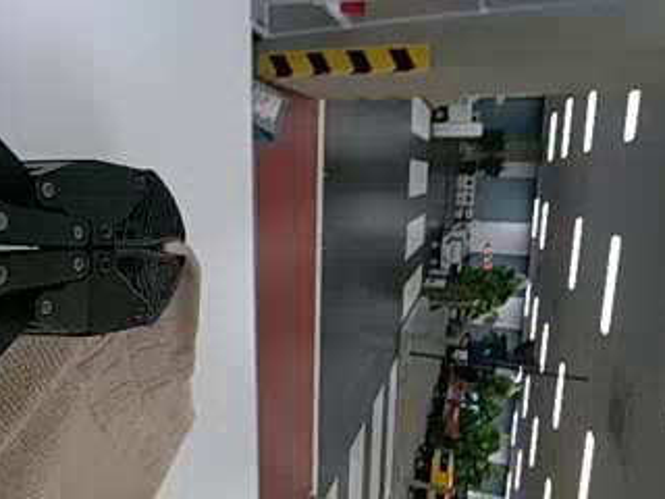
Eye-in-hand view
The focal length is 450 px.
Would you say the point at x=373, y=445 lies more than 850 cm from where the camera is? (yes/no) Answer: no
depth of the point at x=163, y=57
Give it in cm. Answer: 38.0 cm
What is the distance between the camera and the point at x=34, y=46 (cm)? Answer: 27.5 cm
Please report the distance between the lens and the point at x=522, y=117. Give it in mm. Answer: 13567 mm
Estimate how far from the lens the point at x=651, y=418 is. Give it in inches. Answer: 163.5 in
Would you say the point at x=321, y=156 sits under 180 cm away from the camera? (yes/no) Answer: no
